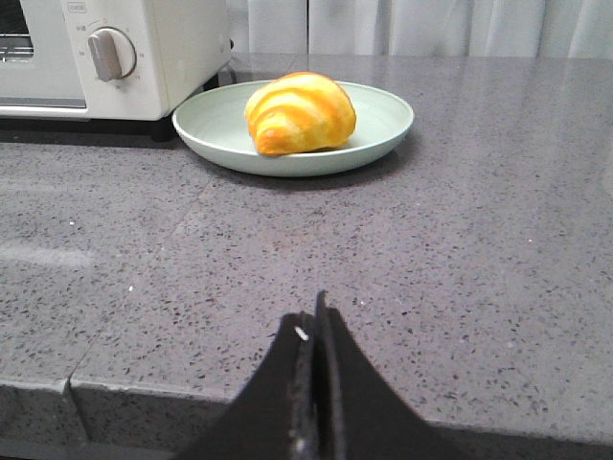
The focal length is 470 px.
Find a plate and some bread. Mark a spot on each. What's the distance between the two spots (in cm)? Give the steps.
Plate: pixel (383, 119), depth: about 41.5 cm
Bread: pixel (299, 114), depth: about 31.1 cm
Offset in the image plane: about 7.5 cm
Depth offset = 41.5 - 31.1 = 10.4 cm
Distance = sqrt(offset in the image plane^2 + depth offset^2) = sqrt(7.5^2 + 10.4^2) = 12.8 cm
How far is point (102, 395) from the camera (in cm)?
18.8
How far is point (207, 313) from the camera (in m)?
0.221
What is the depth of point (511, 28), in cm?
66.9
